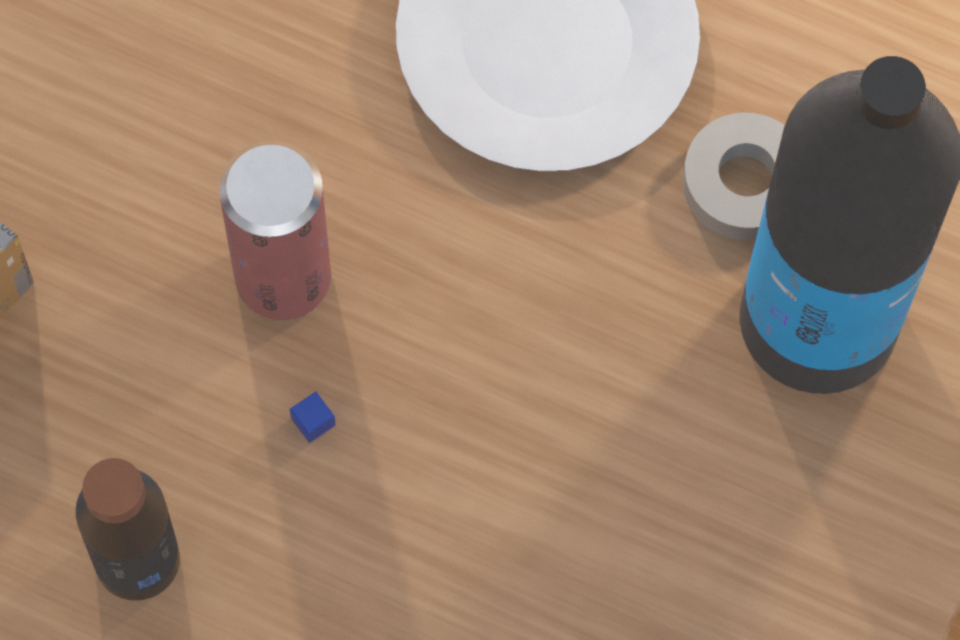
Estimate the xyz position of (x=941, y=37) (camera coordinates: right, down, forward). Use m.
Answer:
(0.262, -0.161, 1.813)

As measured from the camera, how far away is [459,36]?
180.5cm

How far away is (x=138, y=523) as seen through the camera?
159.7cm

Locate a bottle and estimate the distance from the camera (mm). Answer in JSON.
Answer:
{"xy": [127, 530], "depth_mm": 1597}

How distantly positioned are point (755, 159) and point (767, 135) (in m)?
0.021

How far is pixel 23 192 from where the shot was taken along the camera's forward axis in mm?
1775

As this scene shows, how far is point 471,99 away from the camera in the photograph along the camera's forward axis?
178.7 cm

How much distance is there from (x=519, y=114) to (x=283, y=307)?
179 mm

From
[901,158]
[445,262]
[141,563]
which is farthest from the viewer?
[445,262]

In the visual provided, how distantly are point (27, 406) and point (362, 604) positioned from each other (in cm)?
21.4

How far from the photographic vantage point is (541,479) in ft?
5.645

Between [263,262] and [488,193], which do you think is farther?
[488,193]

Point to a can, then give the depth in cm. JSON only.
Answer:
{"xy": [276, 229], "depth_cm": 162.7}

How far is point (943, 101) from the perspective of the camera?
5.902 ft

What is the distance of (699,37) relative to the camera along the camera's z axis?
5.885 feet

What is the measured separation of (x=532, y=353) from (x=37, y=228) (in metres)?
0.283

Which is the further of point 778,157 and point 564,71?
point 564,71

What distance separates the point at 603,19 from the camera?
1810mm

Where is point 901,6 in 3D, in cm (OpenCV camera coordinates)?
(24.0, -17.9, 181.9)
